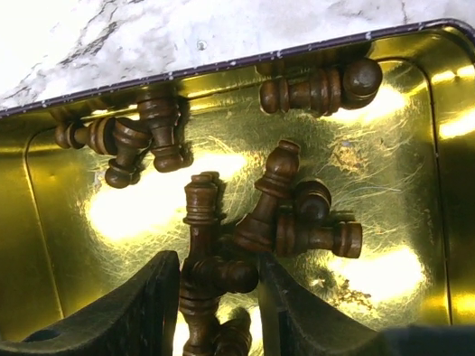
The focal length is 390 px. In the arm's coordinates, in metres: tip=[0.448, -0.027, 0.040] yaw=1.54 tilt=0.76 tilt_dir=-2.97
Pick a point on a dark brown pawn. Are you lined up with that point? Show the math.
Dark brown pawn: pixel (253, 232)
Going straight down, the gripper lands at: (219, 256)
Error right in the image ≈ 0.014 m
Error up in the image ≈ 0.011 m
Image right, in the arm's axes = (cos(yaw), sin(yaw)) = (cos(1.54), sin(1.54)) = (0.031, 1.000)
Image up, in the arm's axes = (-sin(yaw), cos(yaw)) = (-1.000, 0.031)
Move = error right · image right + error up · image up = 0.014 · (0.031, 1.000) + 0.011 · (-1.000, 0.031) = (-0.011, 0.014) m
Target = tip + move = (0.448, -0.027) + (-0.011, 0.014) = (0.437, -0.013) m
Length of the move = √((-0.011)² + 0.014²) = 0.018 m
Lined up (within 0.02 m)? 0.018 < 0.02, so yes
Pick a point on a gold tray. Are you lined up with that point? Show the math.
Gold tray: pixel (54, 235)
Going straight down, the gripper lands at: (219, 256)
Error right in the image ≈ -0.080 m
Error up in the image ≈ 0.005 m
Image right, in the arm's axes = (cos(yaw), sin(yaw)) = (cos(1.54), sin(1.54)) = (0.031, 1.000)
Image up, in the arm's axes = (-sin(yaw), cos(yaw)) = (-1.000, 0.031)
Move = error right · image right + error up · image up = -0.080 · (0.031, 1.000) + 0.005 · (-1.000, 0.031) = (-0.007, -0.080) m
Target = tip + move = (0.448, -0.027) + (-0.007, -0.080) = (0.441, -0.107) m
Length of the move = √((-0.007)² + (-0.080)²) = 0.080 m
Lined up (within 0.02 m)? 0.080 ≥ 0.02, so no
